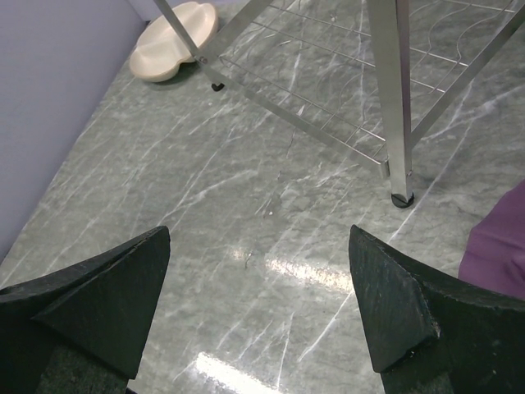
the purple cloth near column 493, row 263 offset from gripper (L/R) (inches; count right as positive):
+8
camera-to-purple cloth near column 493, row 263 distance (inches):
11
